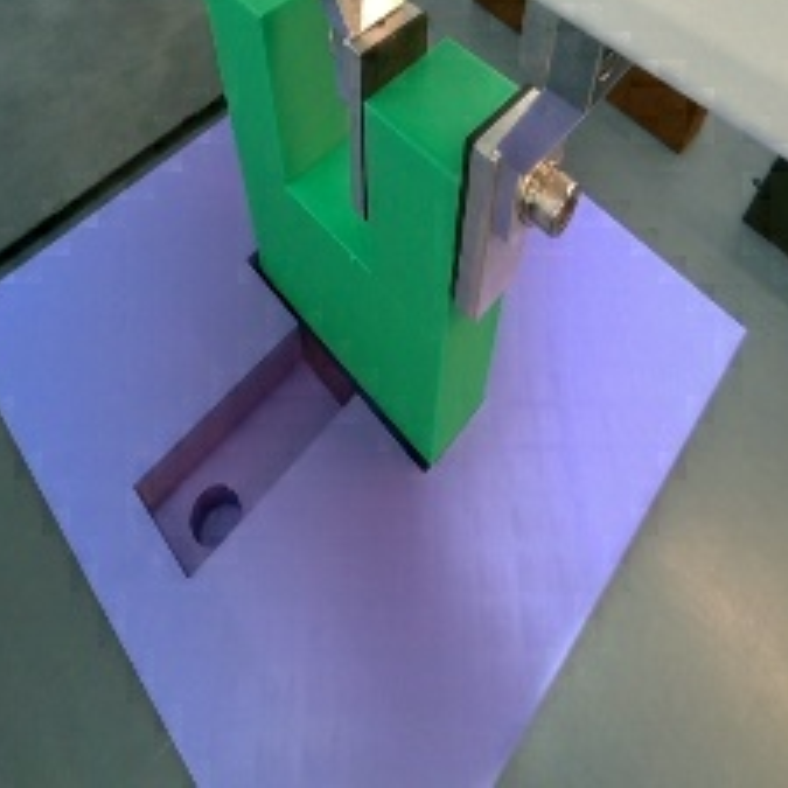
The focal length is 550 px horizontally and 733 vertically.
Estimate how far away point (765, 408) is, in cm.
27.5
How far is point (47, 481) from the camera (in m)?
0.189
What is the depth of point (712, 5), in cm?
6.1
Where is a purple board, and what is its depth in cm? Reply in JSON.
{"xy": [376, 618], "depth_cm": 17.4}
